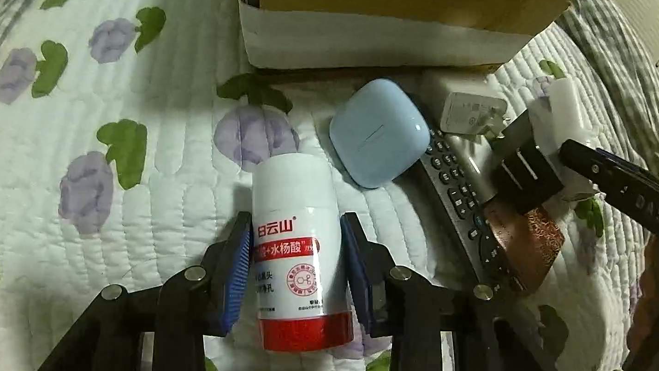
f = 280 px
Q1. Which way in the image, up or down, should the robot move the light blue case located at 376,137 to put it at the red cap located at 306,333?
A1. Down.

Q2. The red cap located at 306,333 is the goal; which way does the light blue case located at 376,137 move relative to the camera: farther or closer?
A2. Closer.

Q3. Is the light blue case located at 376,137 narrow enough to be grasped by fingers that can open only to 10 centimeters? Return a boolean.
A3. True

